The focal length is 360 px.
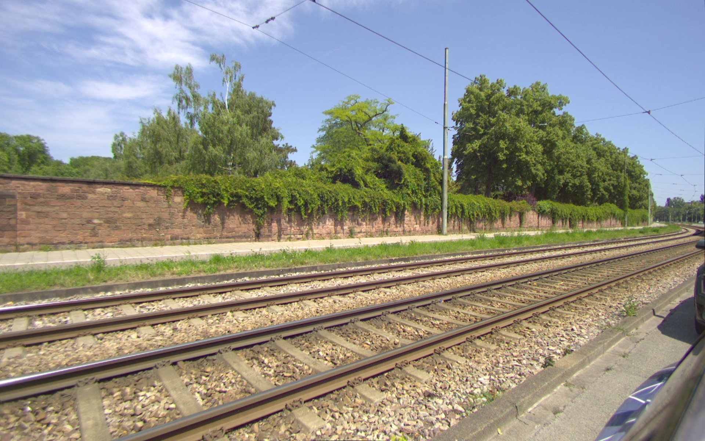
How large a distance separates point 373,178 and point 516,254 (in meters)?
8.12

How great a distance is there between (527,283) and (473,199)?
60.5ft

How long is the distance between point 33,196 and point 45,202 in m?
0.31

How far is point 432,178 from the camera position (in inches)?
888

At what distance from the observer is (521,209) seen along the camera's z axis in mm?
32381

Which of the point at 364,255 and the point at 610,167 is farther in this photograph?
the point at 610,167

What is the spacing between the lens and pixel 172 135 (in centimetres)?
3859

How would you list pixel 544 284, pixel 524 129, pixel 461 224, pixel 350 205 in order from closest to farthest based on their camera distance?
pixel 544 284 → pixel 350 205 → pixel 461 224 → pixel 524 129

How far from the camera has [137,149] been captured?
52.0 m

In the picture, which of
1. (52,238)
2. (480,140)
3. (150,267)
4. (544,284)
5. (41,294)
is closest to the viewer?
(41,294)

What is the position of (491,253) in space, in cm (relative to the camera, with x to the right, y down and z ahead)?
(591, 145, 1502)

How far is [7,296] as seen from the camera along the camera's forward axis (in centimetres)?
581

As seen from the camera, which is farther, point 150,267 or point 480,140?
point 480,140

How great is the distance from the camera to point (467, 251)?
46.4 feet

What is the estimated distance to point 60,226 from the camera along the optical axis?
10.9 m

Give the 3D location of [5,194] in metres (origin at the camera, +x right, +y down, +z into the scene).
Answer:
(-9.43, -0.57, 10.04)

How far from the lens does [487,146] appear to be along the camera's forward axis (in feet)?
134

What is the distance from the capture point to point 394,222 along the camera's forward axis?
819 inches

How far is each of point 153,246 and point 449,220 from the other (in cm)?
1797

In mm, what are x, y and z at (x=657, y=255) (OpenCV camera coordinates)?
(13657, 1642, 16062)

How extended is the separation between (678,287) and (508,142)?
29.6m

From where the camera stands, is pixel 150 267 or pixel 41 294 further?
pixel 150 267

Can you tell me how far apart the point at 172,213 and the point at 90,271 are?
5.98 meters
